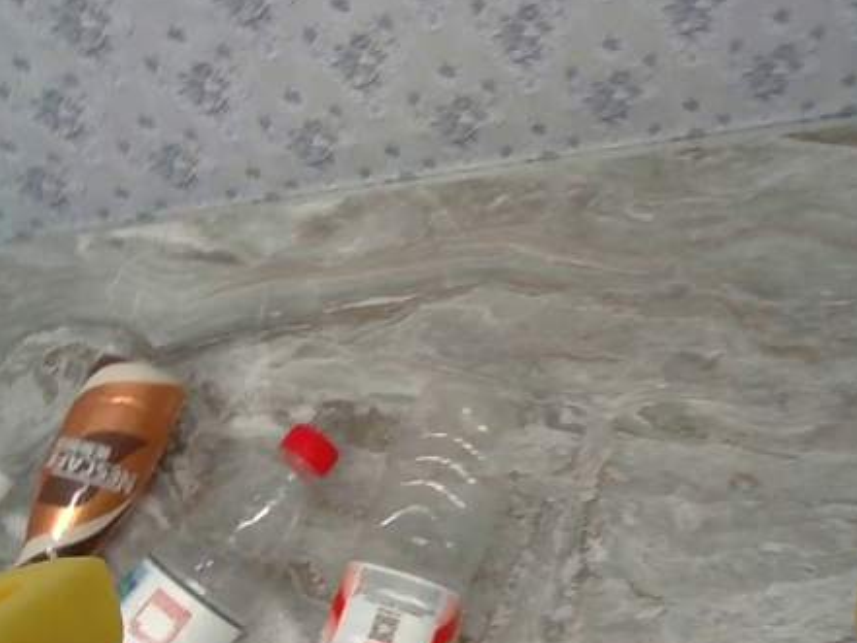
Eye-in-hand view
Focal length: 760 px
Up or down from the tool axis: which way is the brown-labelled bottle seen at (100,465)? down
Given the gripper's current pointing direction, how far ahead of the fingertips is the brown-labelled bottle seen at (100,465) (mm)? 277 mm
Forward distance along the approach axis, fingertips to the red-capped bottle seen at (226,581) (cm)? 24.8 cm
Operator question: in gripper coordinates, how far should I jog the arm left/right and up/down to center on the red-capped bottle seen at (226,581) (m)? left by 0.143 m, down by 0.253 m
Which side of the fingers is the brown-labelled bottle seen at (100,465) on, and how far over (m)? left by 0.215 m
